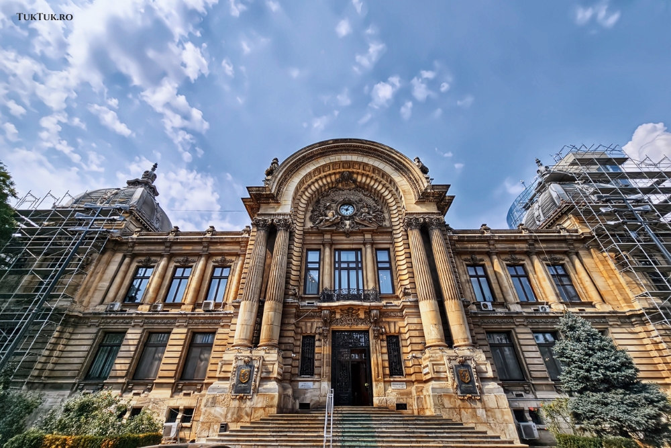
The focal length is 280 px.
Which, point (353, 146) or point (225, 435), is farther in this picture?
point (353, 146)

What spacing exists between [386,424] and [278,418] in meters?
4.42

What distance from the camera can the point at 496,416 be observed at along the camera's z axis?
1163cm

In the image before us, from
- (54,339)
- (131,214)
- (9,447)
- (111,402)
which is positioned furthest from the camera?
(131,214)

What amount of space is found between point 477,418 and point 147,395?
16.7m

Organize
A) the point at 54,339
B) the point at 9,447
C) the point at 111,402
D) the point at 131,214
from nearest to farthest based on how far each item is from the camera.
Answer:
the point at 9,447, the point at 111,402, the point at 54,339, the point at 131,214

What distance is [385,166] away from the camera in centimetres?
2053

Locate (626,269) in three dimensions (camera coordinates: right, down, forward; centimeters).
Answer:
(1814, 280, 1730)

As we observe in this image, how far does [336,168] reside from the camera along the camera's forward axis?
21.1 meters

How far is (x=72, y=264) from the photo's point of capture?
63.6ft

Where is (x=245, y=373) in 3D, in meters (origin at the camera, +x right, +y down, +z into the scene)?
(-4.06, 6.78, 12.56)

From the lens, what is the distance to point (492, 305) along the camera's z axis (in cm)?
1798

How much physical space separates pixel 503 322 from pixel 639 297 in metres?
8.18

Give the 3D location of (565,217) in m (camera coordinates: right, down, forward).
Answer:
(17.94, -0.52, 21.66)

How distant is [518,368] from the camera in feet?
53.1

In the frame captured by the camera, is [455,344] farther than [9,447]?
Yes

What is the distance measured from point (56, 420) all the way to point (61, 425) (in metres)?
0.38

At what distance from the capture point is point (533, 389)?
15.2 m

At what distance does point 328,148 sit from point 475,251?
13266mm

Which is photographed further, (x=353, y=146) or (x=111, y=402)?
(x=353, y=146)

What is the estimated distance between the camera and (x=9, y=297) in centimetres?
1741

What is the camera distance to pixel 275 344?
1388 centimetres

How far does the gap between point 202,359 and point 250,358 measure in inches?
229
